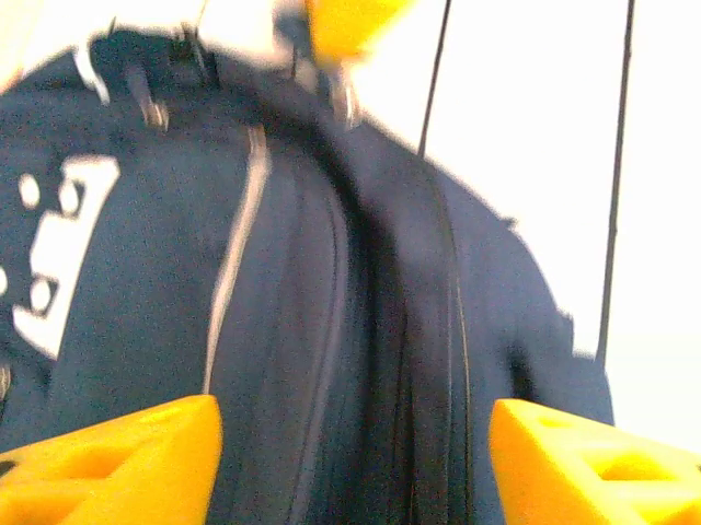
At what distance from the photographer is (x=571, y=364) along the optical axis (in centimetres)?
14.7

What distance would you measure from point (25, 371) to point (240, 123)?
176mm

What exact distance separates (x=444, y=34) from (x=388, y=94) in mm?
51

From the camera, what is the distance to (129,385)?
7.89 inches

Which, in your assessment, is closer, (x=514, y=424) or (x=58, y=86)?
(x=514, y=424)

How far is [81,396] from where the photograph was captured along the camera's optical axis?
0.21 metres

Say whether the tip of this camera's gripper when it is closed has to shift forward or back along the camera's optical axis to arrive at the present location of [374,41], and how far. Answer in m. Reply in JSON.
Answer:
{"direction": "forward", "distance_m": 0.048}

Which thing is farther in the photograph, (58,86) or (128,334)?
(58,86)

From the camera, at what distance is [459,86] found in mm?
253

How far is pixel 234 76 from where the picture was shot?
8.68 inches

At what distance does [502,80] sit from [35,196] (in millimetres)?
285

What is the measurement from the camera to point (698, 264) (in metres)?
0.19

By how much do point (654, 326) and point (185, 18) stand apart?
1.271 feet

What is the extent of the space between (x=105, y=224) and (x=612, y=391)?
0.26 metres

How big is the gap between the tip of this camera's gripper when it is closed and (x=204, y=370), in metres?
0.11

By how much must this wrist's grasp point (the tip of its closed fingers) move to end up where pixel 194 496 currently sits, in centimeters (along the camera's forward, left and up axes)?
(-1.3, 3.0, -0.9)

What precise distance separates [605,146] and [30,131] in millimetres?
332

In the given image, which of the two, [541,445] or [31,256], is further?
[31,256]

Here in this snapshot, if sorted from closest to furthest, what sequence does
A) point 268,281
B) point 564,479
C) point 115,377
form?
point 564,479, point 268,281, point 115,377

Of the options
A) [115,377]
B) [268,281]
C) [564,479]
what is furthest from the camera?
[115,377]

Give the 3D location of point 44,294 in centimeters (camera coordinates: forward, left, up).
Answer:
(24.0, 17.0, -1.7)

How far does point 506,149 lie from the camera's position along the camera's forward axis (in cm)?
23.4

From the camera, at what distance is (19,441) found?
0.705 feet

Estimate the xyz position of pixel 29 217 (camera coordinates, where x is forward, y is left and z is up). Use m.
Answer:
(0.258, 0.192, 0.029)

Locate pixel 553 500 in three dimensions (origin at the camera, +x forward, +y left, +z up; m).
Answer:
(0.069, -0.033, -0.038)

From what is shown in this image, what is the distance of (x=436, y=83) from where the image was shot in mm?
259

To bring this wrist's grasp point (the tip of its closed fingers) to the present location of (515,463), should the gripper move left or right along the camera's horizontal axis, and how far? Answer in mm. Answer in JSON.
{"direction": "right", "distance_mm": 31}
